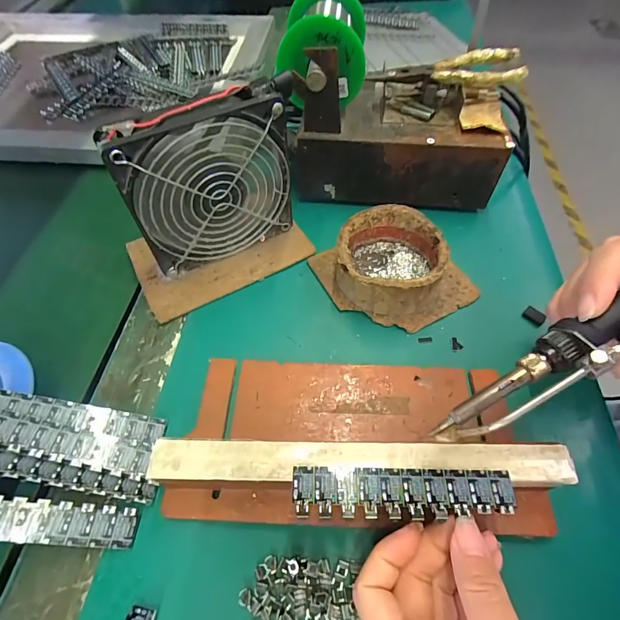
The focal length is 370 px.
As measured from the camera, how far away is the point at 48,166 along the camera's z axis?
0.413 m

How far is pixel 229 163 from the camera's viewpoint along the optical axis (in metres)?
0.256

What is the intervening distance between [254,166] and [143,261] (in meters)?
0.131

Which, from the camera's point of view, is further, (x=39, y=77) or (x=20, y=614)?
(x=39, y=77)

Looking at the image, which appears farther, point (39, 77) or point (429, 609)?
point (39, 77)

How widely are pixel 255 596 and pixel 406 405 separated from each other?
135 mm

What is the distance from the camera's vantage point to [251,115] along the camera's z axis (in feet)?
0.795

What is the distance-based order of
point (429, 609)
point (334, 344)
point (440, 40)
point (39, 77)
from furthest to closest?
1. point (440, 40)
2. point (39, 77)
3. point (334, 344)
4. point (429, 609)

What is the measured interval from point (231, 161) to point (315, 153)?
9.6 centimetres

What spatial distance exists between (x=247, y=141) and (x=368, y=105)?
0.486ft

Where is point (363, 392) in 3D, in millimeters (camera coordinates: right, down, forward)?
(36, 55, 250)

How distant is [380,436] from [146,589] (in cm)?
15.0

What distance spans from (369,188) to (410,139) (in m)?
0.055

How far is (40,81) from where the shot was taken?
1.664 feet

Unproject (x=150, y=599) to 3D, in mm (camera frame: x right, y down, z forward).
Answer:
(-82, 148, 190)

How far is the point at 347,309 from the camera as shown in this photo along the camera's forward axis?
0.295 metres

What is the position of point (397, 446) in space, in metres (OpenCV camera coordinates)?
(0.047, 0.073, 0.200)

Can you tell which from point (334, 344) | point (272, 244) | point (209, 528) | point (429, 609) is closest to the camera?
point (429, 609)

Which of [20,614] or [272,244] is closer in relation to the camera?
[20,614]

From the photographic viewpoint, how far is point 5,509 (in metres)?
0.193

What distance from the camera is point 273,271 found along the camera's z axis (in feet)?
1.038

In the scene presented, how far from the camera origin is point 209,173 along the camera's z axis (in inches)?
10.03

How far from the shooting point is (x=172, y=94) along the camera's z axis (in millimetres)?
469
